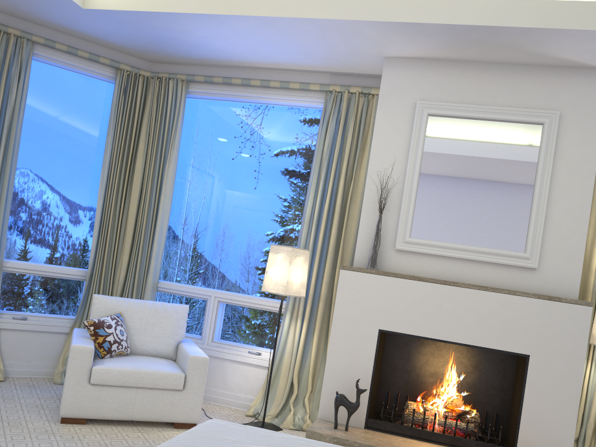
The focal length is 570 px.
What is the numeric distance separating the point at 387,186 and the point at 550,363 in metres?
1.41

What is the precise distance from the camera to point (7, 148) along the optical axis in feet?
13.3

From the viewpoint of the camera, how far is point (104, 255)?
439 cm

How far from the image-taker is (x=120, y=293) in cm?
438

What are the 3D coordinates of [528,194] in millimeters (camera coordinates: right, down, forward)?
(1376, -171, 3409)

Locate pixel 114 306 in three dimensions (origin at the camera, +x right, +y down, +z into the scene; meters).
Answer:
(-1.19, 0.54, 3.74)

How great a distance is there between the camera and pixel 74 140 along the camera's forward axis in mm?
4387

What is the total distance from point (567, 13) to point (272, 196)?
7.35ft

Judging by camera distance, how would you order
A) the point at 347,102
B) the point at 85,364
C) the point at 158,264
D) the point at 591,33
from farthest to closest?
the point at 158,264 → the point at 347,102 → the point at 85,364 → the point at 591,33

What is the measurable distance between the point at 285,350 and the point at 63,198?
6.61 feet

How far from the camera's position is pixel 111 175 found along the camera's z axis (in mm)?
4417

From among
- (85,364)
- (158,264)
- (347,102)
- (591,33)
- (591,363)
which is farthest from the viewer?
(158,264)

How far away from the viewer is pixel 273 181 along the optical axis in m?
4.33

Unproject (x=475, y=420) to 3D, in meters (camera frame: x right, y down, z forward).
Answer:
(1.10, 1.22, 3.49)

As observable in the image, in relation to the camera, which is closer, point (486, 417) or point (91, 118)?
point (486, 417)

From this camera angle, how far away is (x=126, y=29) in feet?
13.1

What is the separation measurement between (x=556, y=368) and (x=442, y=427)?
29.6 inches

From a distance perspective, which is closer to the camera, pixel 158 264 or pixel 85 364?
pixel 85 364

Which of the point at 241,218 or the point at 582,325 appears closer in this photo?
the point at 582,325

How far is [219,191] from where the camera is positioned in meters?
4.43

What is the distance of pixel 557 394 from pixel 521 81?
186cm

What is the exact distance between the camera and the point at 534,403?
10.4 feet

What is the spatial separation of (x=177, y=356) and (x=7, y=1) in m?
2.57
